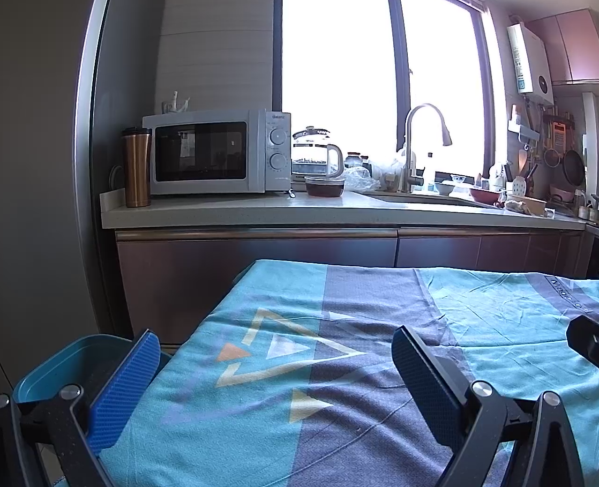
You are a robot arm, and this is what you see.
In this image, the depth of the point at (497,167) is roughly 144.5 cm.
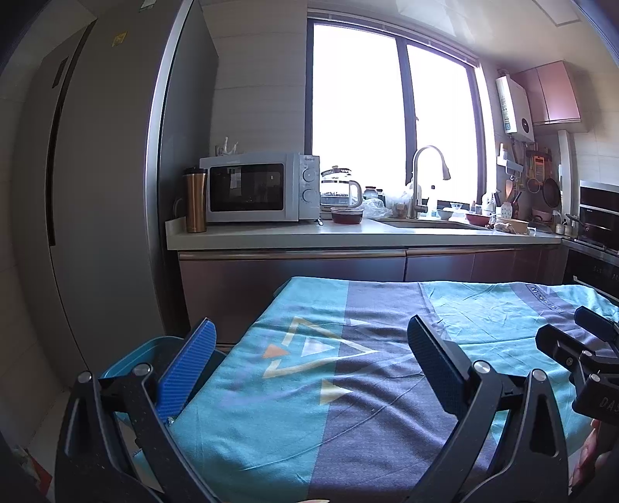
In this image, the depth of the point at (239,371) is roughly 24.0 cm.
